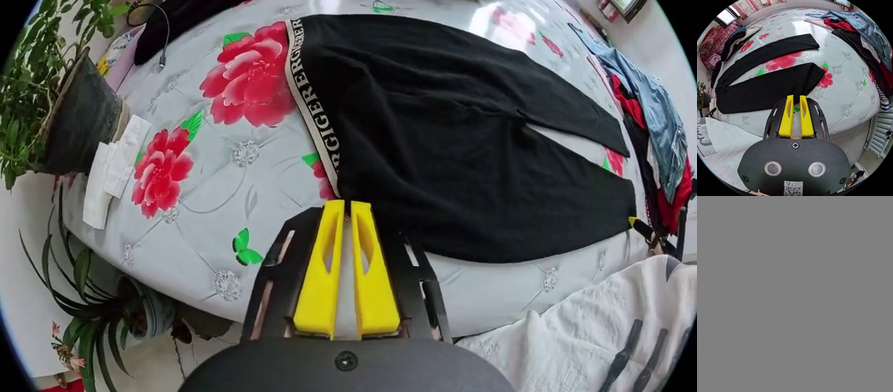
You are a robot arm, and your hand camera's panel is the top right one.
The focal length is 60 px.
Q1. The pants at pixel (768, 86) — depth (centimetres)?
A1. I'd estimate 21.3 cm.

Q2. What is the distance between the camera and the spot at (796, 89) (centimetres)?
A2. Around 19.3 cm.

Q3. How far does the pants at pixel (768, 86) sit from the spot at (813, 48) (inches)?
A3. About 9.6 in, straight-line.

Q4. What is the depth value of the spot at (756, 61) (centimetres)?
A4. Its depth is about 24.3 cm.

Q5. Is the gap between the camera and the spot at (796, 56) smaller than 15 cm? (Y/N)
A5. N

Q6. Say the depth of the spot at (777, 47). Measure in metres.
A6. Roughly 0.233 m from the viewpoint.

